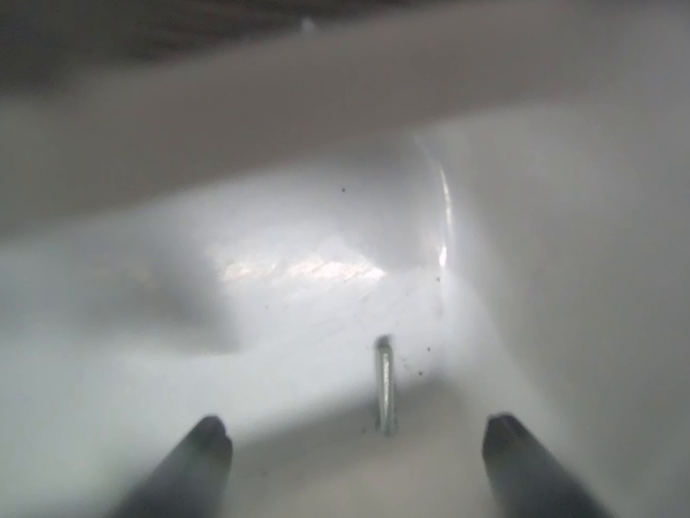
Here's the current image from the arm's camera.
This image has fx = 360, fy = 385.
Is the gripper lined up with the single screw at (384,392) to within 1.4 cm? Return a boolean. false
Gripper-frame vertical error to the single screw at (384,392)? 0.8 in down
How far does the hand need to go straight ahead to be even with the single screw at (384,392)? about 1.4 in
